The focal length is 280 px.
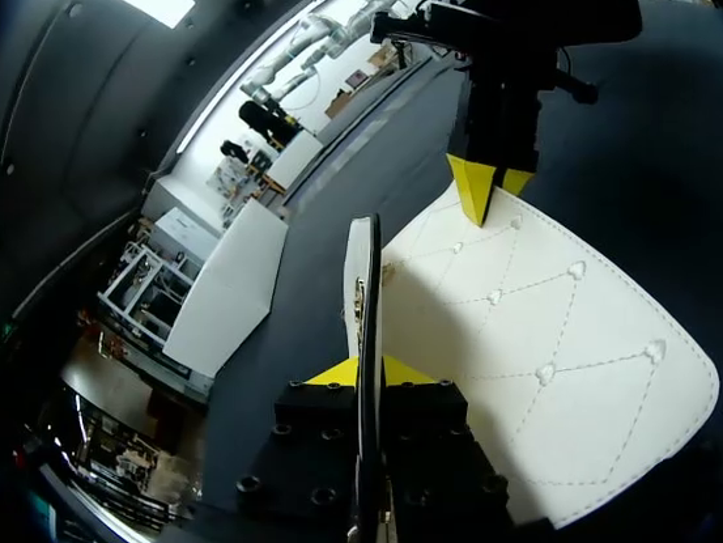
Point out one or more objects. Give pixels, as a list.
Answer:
- white quilted bag (545,340)

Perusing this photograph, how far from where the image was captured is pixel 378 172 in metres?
0.49

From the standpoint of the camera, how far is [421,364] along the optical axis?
0.420ft

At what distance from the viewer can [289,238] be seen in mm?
705

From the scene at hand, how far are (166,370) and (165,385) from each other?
179 millimetres

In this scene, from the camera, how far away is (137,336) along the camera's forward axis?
224.3 centimetres

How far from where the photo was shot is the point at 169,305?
3126 millimetres

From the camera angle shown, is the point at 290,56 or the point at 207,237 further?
the point at 207,237

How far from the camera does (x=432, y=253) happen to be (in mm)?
171

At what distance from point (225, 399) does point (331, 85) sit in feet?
17.69

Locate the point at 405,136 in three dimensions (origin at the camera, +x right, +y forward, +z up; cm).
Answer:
(8.8, 50.1, 26.8)

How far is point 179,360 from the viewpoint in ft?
1.79

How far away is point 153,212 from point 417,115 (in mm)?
6034

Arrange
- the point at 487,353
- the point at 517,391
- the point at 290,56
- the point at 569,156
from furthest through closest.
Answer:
the point at 290,56, the point at 569,156, the point at 487,353, the point at 517,391

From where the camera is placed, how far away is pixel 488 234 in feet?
0.46

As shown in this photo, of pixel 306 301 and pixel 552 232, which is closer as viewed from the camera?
pixel 552 232

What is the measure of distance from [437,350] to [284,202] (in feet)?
4.08

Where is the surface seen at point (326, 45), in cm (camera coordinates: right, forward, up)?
(-30.7, 169.2, 183.9)
